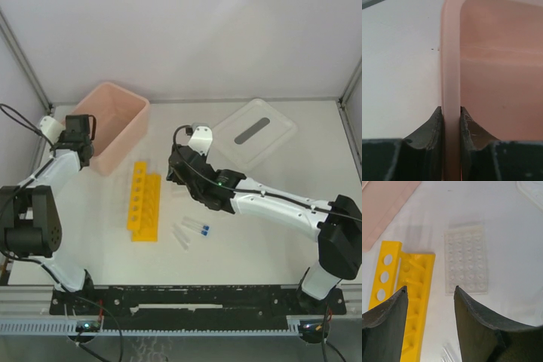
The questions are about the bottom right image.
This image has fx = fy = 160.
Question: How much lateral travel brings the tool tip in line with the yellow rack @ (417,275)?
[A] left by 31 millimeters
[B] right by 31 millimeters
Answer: [A]

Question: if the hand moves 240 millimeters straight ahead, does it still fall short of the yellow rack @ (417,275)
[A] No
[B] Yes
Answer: [A]

